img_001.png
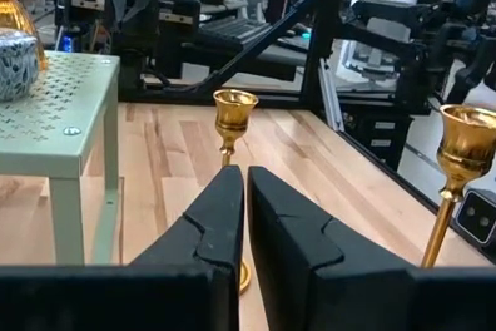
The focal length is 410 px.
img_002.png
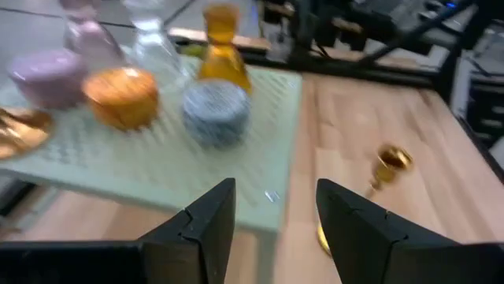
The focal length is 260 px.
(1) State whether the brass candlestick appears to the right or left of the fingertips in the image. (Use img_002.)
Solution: Left.
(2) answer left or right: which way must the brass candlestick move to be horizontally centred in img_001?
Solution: Left.
